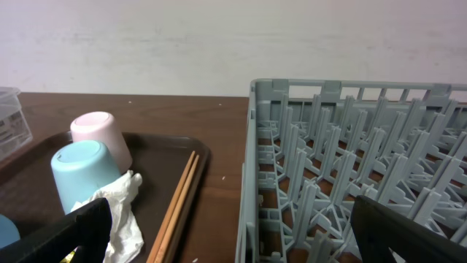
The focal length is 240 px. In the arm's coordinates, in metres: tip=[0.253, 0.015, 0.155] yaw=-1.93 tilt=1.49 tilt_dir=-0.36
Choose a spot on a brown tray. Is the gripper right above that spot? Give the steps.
Brown tray: pixel (30, 201)
Going straight down, the gripper lands: below the image
Offset right in the image: about -0.271 m
Offset up in the image: about 0.157 m
Image right, in the arm's axes = (cos(yaw), sin(yaw)) = (cos(-1.93), sin(-1.93)) = (-0.352, -0.936)
Image up, in the arm's axes = (-sin(yaw), cos(yaw)) = (0.936, -0.352)
Move = offset right * image right + offset up * image up = -0.271 * (-0.352, -0.936) + 0.157 * (0.936, -0.352) = (0.242, 0.198) m
Target = tip + move = (0.253, 0.015) + (0.242, 0.198) = (0.495, 0.213) m
Distance to move = sqrt(0.242^2 + 0.198^2) = 0.313 m
Lined up (within 0.02 m)? 0.313 >= 0.02, so no
